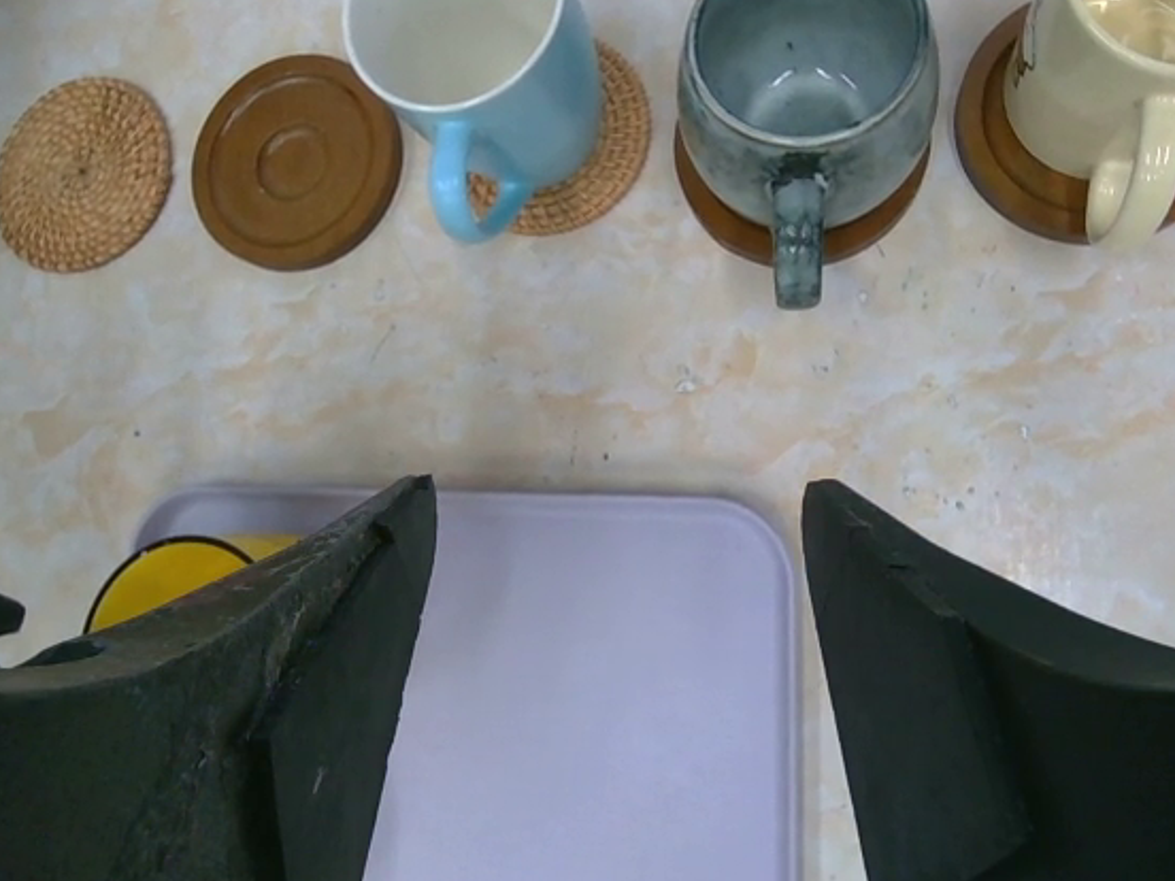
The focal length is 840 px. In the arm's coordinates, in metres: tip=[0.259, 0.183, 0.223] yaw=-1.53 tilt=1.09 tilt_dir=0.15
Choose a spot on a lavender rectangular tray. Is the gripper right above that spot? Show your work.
Lavender rectangular tray: at (601, 722)
Where the gripper would land: (731, 532)
Gap right in the picture ~ -0.056 m
Gap up in the picture ~ -0.078 m
Picture right, in the arm's axes = (cos(yaw), sin(yaw)) = (cos(-1.53), sin(-1.53)) = (0.041, -0.999)
Picture up, in the arm's axes = (-sin(yaw), cos(yaw)) = (0.999, 0.041)
Move = gap right * picture right + gap up * picture up = -0.056 * (0.041, -0.999) + (-0.078) * (0.999, 0.041) = (-0.080, 0.053) m
Target = tip + move = (0.259, 0.183) + (-0.080, 0.053) = (0.179, 0.236) m
Distance to move = sqrt((-0.080)**2 + 0.053**2) = 0.096 m
Lined up (within 0.02 m)? 0.096 >= 0.02, so no
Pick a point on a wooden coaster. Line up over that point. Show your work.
Wooden coaster: at (296, 162)
Where the gripper would land: (731, 532)
Gap right in the picture ~ -0.209 m
Gap up in the picture ~ 0.180 m
Picture right, in the arm's axes = (cos(yaw), sin(yaw)) = (cos(-1.53), sin(-1.53)) = (0.041, -0.999)
Picture up, in the arm's axes = (-sin(yaw), cos(yaw)) = (0.999, 0.041)
Move = gap right * picture right + gap up * picture up = -0.209 * (0.041, -0.999) + 0.180 * (0.999, 0.041) = (0.171, 0.216) m
Target = tip + move = (0.259, 0.183) + (0.171, 0.216) = (0.430, 0.399) m
Distance to move = sqrt(0.171**2 + 0.216**2) = 0.275 m
Lined up to begin with (within 0.02 m)? 0.275 >= 0.02, so no
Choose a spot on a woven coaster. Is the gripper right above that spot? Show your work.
Woven coaster: at (84, 162)
Where the gripper would land: (731, 532)
Gap right in the picture ~ -0.336 m
Gap up in the picture ~ 0.193 m
Picture right, in the arm's axes = (cos(yaw), sin(yaw)) = (cos(-1.53), sin(-1.53)) = (0.041, -0.999)
Picture up, in the arm's axes = (-sin(yaw), cos(yaw)) = (0.999, 0.041)
Move = gap right * picture right + gap up * picture up = -0.336 * (0.041, -0.999) + 0.193 * (0.999, 0.041) = (0.179, 0.344) m
Target = tip + move = (0.259, 0.183) + (0.179, 0.344) = (0.438, 0.527) m
Distance to move = sqrt(0.179**2 + 0.344**2) = 0.388 m
Lined up (within 0.02 m)? 0.388 >= 0.02, so no
